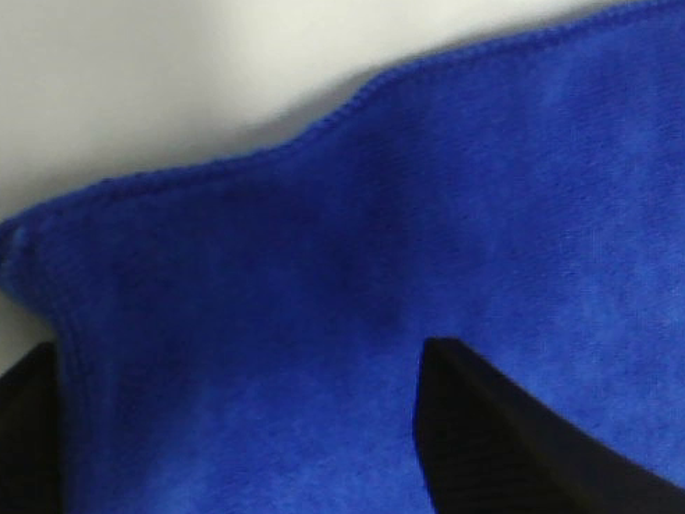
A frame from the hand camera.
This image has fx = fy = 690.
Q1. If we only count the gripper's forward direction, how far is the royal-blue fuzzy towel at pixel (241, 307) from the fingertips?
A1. 0.7 centimeters

